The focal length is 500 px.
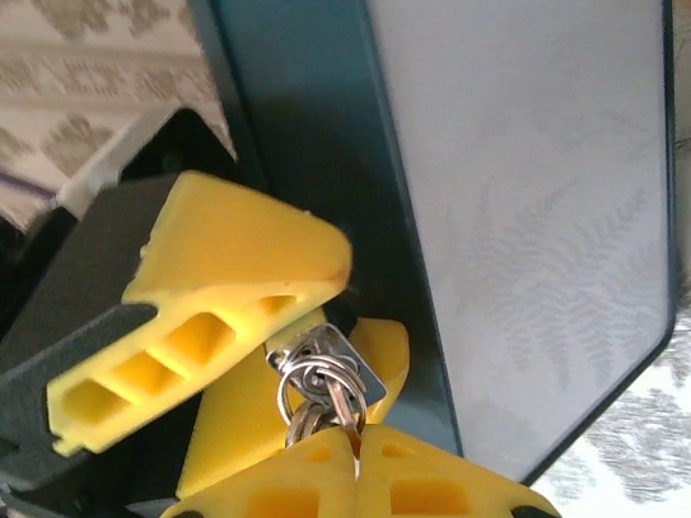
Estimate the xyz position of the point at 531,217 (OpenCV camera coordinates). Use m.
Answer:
(0.049, -0.011, 0.132)

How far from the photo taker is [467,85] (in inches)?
4.38

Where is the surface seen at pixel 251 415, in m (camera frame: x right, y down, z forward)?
(-0.023, 0.038, 0.120)

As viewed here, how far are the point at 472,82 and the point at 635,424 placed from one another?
0.20 m

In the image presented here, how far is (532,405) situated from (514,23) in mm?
105

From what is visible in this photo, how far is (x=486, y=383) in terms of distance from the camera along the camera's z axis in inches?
5.17

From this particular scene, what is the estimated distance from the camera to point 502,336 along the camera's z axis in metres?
0.13

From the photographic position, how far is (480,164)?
0.383 ft

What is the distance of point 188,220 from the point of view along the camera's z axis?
0.09 meters

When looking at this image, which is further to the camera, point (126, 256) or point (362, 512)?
point (126, 256)

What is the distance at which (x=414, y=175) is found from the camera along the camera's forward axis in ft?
0.35

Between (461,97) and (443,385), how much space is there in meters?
0.07

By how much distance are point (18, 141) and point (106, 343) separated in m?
0.52

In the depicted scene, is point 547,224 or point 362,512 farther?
point 547,224

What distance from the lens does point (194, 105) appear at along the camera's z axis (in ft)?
1.77

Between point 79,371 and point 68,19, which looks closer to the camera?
point 79,371

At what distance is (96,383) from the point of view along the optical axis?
0.315ft
